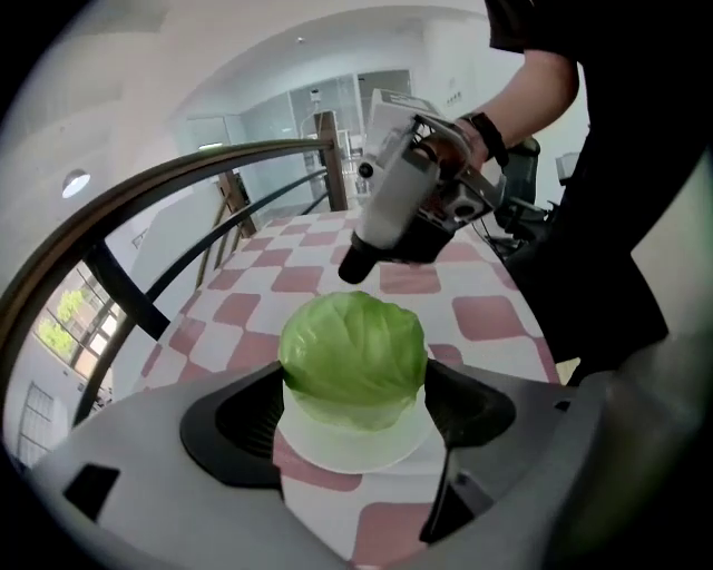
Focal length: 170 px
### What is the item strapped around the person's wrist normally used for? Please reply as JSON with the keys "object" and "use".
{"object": "wristwatch", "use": "telling the time"}

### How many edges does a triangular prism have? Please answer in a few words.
Nine edges

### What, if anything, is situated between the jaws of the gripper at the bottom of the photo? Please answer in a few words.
A green cabbage

### ok so the spot at column 221, row 345 and the spot at column 416, row 206, which one is further away from the camera in this shot
spot at column 221, row 345

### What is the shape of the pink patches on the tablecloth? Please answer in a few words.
Roughly square, in a checked pattern

### Tell me the distance from the viewpoint to the spot at column 301, row 273. [cm] Digits only.
27.5

### What's the camera's distance to the spot at column 478, row 206? [cm] Digits only.
11.9

### I'd like the distance from the camera to the cabbage @ column 351, row 356. [cm] Digits only.
8.0

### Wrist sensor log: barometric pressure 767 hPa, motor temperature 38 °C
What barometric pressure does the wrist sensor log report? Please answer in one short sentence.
The reported barometric pressure is 767 hPa.

